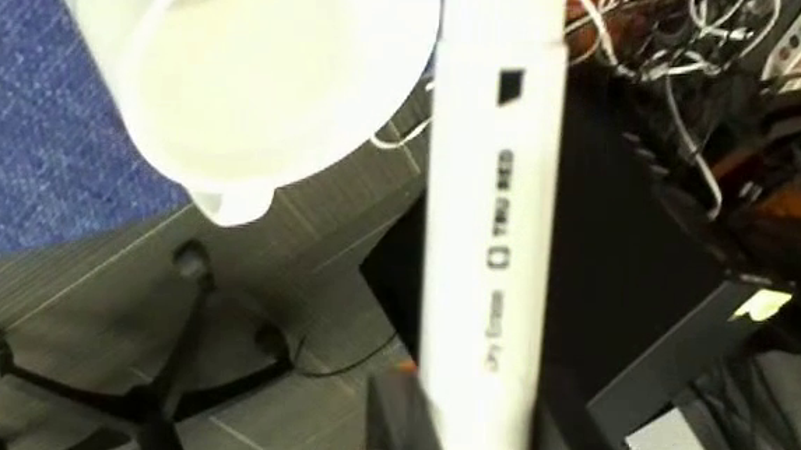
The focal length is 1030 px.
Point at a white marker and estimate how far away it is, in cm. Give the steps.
Position in the image: (489, 225)
Endpoints: (423, 276), (547, 286)
Span in the image = √((547 − 423)² + (286 − 276)²) = 124 px
Real span ≈ 1.8 cm
Depth = focal length × real span ÷ span in the image = 1030 × 1.8 ÷ 124 = 15.0 cm
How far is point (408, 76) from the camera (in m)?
0.284
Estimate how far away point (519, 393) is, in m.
0.155
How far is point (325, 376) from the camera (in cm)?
230.2
